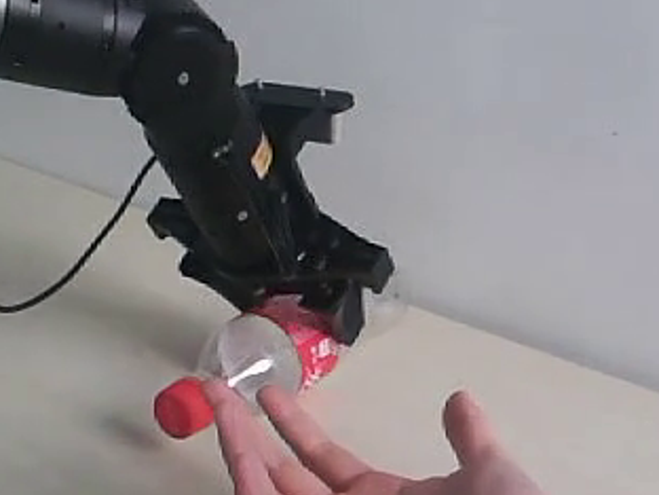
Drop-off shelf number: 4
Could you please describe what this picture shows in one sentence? A black robotic arm grips a clear bottle with a red cap and label above a pale surface, while a person's open hand is held close to it.
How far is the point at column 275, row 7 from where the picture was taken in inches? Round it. 31 inches.
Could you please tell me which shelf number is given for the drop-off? Shelf 4
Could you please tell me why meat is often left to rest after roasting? Resting helps the meat keep its juices when it is cut.
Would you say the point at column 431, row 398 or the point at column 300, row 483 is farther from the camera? The point at column 431, row 398.
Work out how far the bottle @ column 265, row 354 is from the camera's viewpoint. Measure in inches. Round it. 23 inches.
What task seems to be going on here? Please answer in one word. Handover
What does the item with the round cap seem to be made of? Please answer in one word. Plastic
